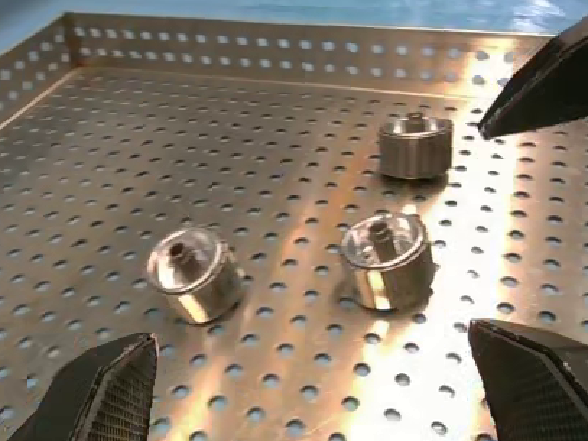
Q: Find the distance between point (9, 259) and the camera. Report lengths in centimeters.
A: 27.4 centimeters
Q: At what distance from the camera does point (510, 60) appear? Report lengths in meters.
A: 0.337 meters
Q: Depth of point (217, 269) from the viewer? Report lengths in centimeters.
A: 22.4 centimeters
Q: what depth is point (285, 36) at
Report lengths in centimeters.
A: 37.5 centimeters
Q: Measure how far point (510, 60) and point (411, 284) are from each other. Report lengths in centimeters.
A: 17.9 centimeters
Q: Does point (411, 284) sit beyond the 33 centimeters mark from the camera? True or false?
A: False
